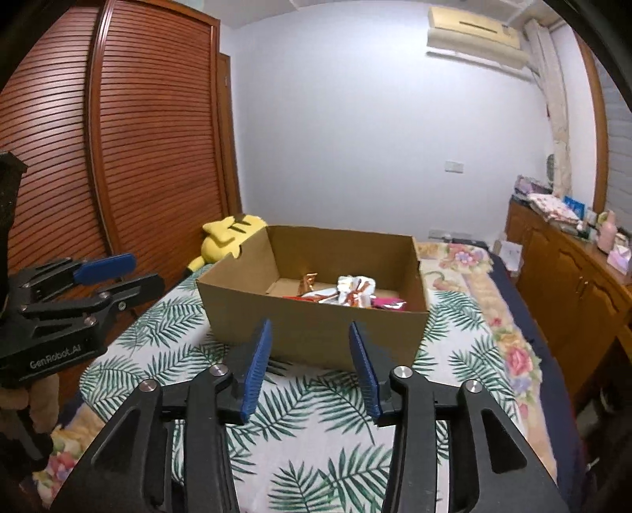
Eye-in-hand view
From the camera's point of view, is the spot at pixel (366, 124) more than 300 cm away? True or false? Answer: False
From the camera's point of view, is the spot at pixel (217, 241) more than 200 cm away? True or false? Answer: False
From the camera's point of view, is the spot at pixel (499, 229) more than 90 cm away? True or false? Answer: True
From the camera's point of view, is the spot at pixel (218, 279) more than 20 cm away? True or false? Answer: True
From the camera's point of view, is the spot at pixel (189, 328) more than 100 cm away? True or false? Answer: False
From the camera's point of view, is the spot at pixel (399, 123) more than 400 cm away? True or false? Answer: False
